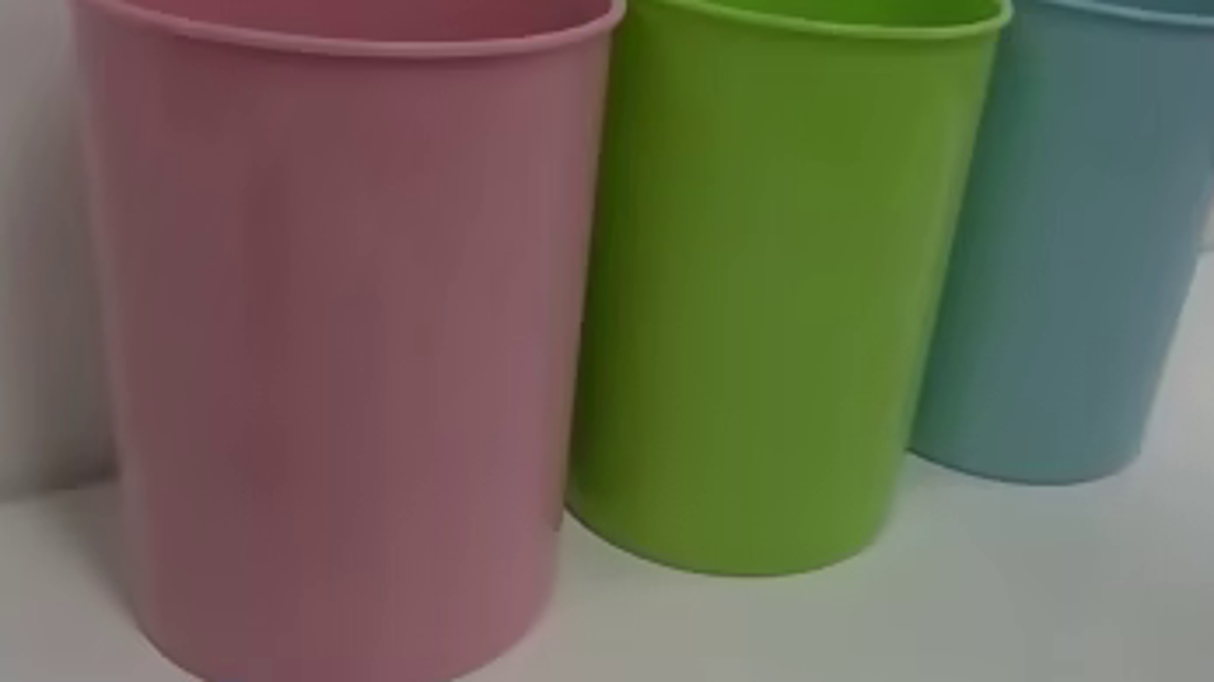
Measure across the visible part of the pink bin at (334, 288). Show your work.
Real span ≈ 14.4 cm
Edge pixels: (103, 311), (582, 311)
Span in pixels = 582 − 103 = 479 px
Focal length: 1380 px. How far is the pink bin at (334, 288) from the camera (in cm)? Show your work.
Depth = focal length × real span / span in pixels = 1380 × 14.4 / 479 = 41.5 cm
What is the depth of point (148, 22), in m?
0.348
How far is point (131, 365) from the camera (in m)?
0.413
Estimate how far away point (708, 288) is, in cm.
48.8
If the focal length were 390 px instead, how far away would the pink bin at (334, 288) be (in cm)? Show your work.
Depth = focal length × real span / span in pixels = 390 × 14.4 / 479 = 11.7 cm
